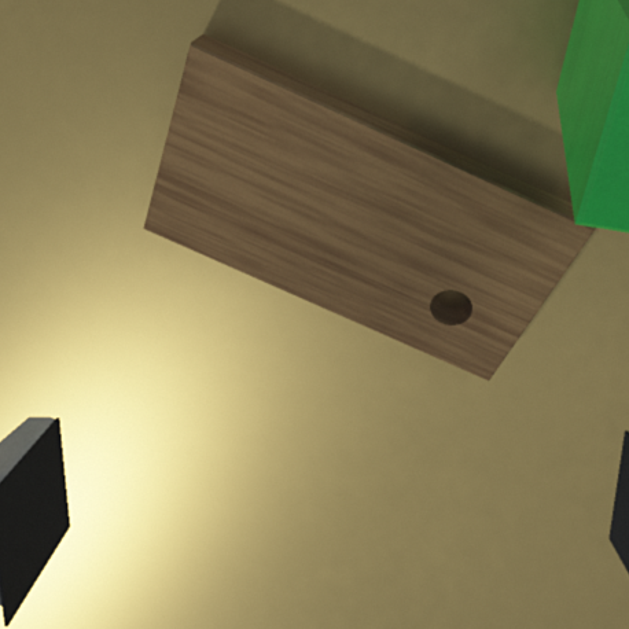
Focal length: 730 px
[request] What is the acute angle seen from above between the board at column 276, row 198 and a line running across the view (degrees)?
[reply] 20
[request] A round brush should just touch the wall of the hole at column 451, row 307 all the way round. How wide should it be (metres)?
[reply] 0.010
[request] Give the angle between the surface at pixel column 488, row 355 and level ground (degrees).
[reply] 0
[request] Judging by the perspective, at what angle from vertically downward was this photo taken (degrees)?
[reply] 37
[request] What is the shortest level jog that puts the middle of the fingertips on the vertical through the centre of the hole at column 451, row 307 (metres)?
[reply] 0.017
